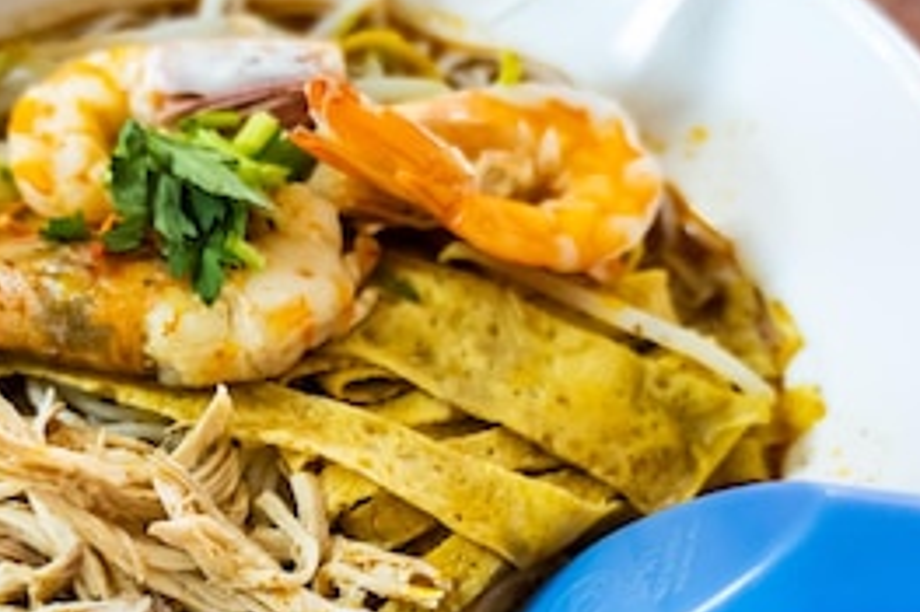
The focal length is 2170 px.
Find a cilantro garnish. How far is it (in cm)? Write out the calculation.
Position in the image: (197, 194)
Opposite edges: (106, 246), (288, 141)
Apparent size = √((288 - 106)² + (246 - 141)²) = 210 px
Physical size ≈ 2.6 cm
Distance from the camera = focal length × physical size / apparent size = 2170 × 2.6 / 210 = 26.9 cm
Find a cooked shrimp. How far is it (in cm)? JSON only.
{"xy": [162, 302], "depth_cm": 26.8}
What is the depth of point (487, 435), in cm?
27.6
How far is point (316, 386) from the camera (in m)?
0.28
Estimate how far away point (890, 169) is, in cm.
28.2
